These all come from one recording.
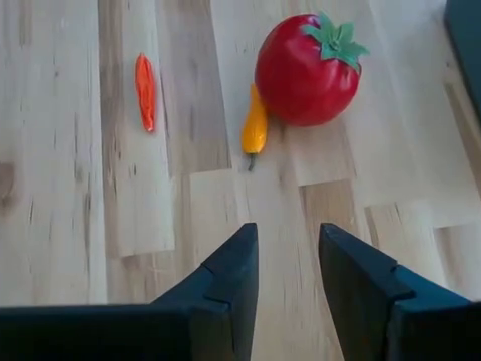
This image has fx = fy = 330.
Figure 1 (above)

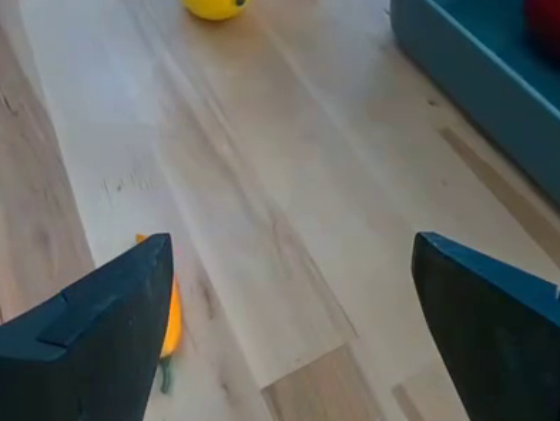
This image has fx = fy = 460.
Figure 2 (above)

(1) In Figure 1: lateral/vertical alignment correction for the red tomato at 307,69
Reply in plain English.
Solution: The alignment correction needed for the red tomato at 307,69 in the end effector's frame is 0.014 m right and 0.050 m up.
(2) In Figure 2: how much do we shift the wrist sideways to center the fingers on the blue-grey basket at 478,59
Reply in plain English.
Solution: Measured left/right from the fingertips, the blue-grey basket at 478,59 sits 0.086 m right.
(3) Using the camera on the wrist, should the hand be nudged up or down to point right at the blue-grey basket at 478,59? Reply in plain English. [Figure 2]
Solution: For the jaws to point directly at the blue-grey basket at 478,59, the camera frame direction is up.
